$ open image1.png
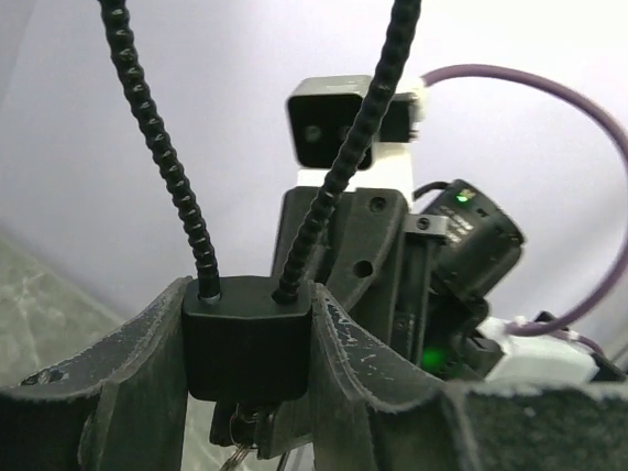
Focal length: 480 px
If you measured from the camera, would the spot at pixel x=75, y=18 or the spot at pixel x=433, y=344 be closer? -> The spot at pixel x=433, y=344
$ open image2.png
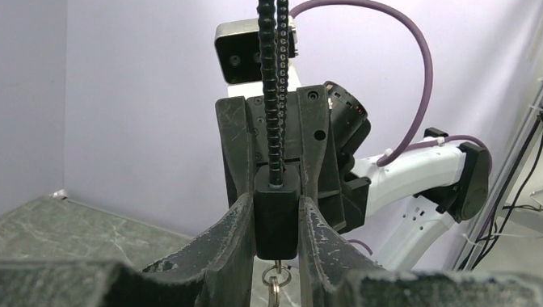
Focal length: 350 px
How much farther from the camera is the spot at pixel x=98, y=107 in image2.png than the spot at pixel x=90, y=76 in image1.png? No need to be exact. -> 14 cm
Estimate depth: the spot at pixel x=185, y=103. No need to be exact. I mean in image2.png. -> ~82 cm
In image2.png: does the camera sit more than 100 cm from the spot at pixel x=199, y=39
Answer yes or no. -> No
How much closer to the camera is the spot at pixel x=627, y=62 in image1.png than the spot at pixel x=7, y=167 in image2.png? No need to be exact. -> 14 cm
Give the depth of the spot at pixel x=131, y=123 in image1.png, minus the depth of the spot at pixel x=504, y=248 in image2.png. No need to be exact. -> -18 cm
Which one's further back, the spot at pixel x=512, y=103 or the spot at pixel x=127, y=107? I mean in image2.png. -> The spot at pixel x=127, y=107
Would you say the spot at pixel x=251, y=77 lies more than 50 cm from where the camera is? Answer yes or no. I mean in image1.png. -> Yes
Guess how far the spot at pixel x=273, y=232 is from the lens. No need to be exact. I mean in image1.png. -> ~73 cm
